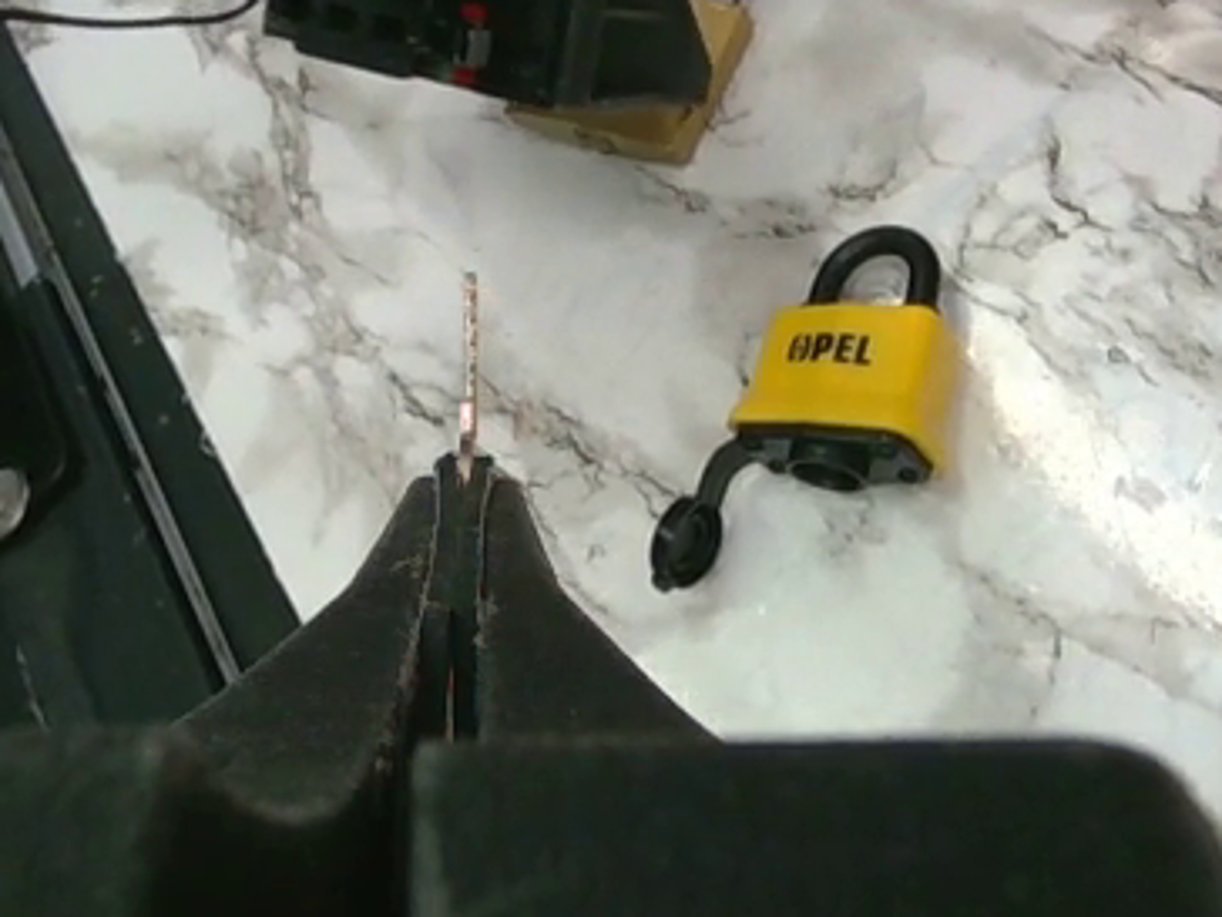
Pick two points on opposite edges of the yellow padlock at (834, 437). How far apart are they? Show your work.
Physical size ≈ 4.4 cm
Edge pixels: (747, 387), (913, 482)
Apparent size = sqrt((913 - 747)^2 + (482 - 387)^2) = 191 px
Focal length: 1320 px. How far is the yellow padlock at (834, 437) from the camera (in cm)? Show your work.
Distance = focal length * physical size / apparent size = 1320 * 4.4 / 191 = 30.4 cm
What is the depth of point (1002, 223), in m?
0.330
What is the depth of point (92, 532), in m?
0.464
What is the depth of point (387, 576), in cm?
11.1
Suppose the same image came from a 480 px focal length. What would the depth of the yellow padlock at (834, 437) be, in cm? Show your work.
Distance = focal length * physical size / apparent size = 480 * 4.4 / 191 = 11.1 cm
